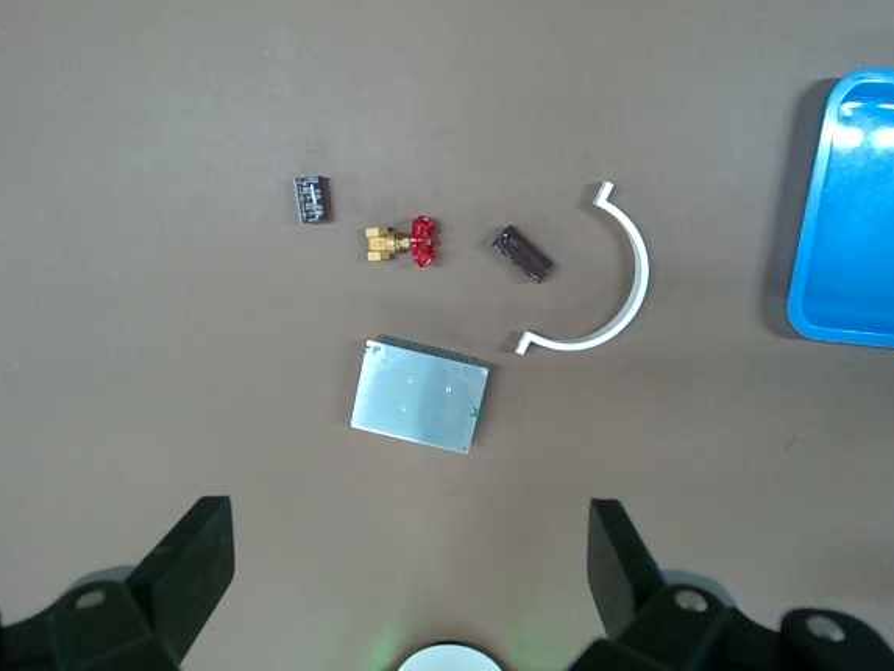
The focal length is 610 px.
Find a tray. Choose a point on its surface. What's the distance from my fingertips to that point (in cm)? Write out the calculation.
Where the fingertips would meet: pixel (410, 531), depth ≈ 16.4 cm
Tray: pixel (865, 220), depth ≈ 61.4 cm
Forward = object depth − fingertip depth = 61.4 − 16.4 = 45.0 cm
Right of the fingertips ≈ 43.8 cm
Down from the fingertips ≈ -14.7 cm
Straight-line distance = √(forward² + right² + down²) = √(45.0² + 43.8² + (-14.7)²) = 64.5 cm
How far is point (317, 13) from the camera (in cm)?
61.2
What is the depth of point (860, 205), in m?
0.61
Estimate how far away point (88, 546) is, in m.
0.73
